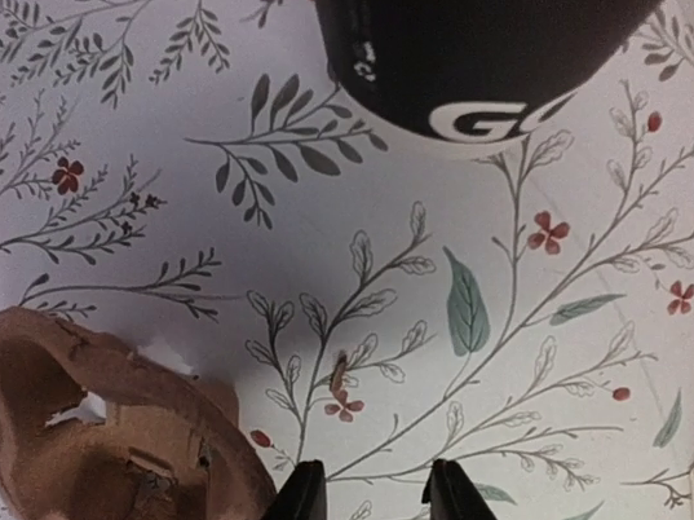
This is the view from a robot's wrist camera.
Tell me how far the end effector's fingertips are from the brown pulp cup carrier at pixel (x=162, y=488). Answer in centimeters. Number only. 10.1
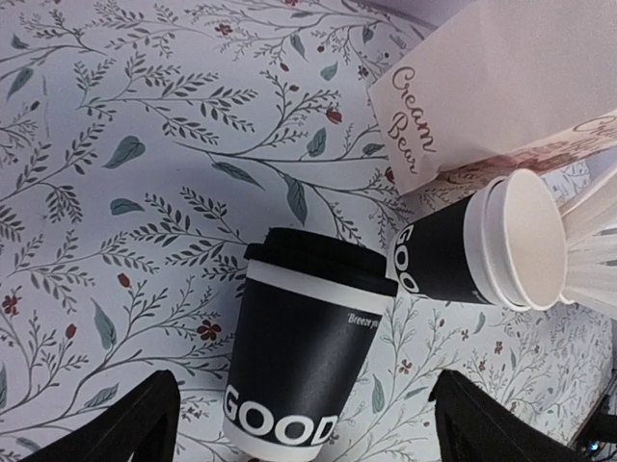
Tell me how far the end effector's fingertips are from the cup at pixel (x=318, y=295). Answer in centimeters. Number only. 5.2
